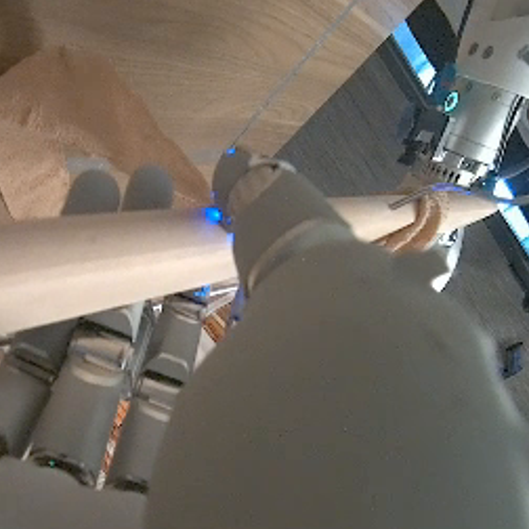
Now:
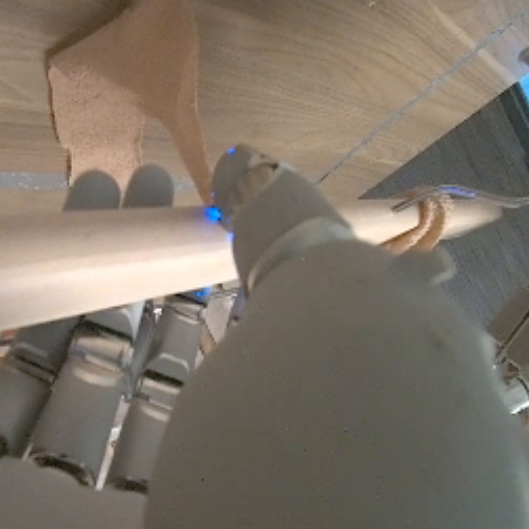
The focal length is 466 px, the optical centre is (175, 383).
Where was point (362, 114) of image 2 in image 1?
[259, 77]
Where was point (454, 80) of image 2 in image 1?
[335, 38]
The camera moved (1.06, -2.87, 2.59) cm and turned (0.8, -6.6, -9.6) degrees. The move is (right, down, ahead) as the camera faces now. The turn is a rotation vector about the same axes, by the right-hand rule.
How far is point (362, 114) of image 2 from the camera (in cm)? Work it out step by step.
In image 1: (259, 77)
Lens distortion: small, but non-square pixels can throw off triangulation
Estimated depth ≈ 55.8 cm
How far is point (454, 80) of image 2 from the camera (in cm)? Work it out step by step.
In image 1: (335, 38)
Lens distortion: small, but non-square pixels can throw off triangulation
Estimated depth ≈ 58.9 cm
